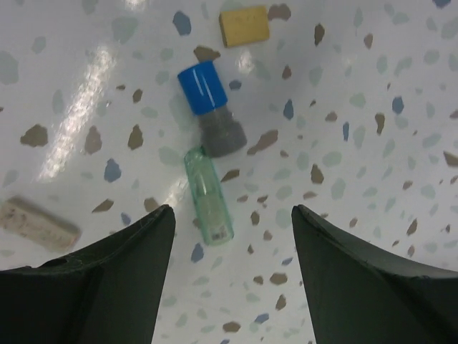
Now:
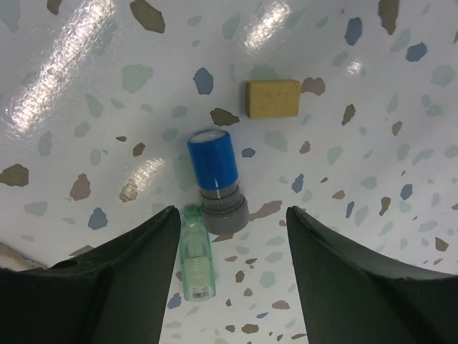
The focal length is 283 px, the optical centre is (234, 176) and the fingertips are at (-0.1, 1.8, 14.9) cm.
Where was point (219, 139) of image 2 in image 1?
[203, 62]
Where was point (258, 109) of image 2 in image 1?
[233, 34]
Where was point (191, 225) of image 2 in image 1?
[197, 159]
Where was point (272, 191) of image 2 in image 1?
[266, 121]
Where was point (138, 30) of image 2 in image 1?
out of view
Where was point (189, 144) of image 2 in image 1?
[179, 76]
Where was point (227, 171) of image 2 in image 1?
[217, 92]
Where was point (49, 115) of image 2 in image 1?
[57, 74]
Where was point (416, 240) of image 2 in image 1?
[423, 158]
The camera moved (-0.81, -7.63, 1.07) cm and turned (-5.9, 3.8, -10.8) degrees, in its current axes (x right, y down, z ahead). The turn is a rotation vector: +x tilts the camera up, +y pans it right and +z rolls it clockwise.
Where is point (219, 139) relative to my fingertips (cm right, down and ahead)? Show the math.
Same point in image 1: (203, 62)
Lens distortion: small
With the camera's turn undone = (203, 62) rotated by (5.9, -3.8, 10.8) degrees = (208, 20)
Shift in y = 20 - 139 = -119 px
Pixels from centre = 20 - 176 = -156 px
Depth = (focal length * move down - pixels from centre * move ahead) / shift = (283 * (-7.63) - (-156) * 1.07) / (-119) = (-2159.29 - (-166.92)) / (-119) = -1992.37 / (-119) = 16.7 cm
Right of the camera = (x - centre x) * depth / focal length = (219 - 234) * 16.7 / 283 = -0.9 cm
Down from the camera = (y - centre y) * depth / focal length = (139 - 176) * 16.7 / 283 = -2.2 cm
Offset = (right, down, depth) - fingertips = (-0.9, -2.2, 16.7) - (-0.1, 1.8, 14.9) = (-0.8, -4.0, 1.8) cm
Between the fingers? no
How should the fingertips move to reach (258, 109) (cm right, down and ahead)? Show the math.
Same point in image 1: (233, 34)
Lens distortion: small
With the camera's turn undone = (233, 34) rotated by (5.9, -3.8, 10.8) degrees = (245, -4)
Shift in y = -4 - 109 = -113 px
Pixels from centre = -4 - 176 = -180 px
Depth = (focal length * move down - pixels from centre * move ahead) / shift = (283 * (-7.63) - (-180) * 1.07) / (-113) = (-2159.29 - (-192.6)) / (-113) = -1966.69 / (-113) = 17.4 cm
Right of the camera = (x - centre x) * depth / focal length = (258 - 234) * 17.4 / 283 = 1.5 cm
Down from the camera = (y - centre y) * depth / focal length = (109 - 176) * 17.4 / 283 = -4.1 cm
Offset = (right, down, depth) - fingertips = (1.5, -4.1, 17.4) - (-0.1, 1.8, 14.9) = (1.6, -5.9, 2.5) cm
Between the fingers? no
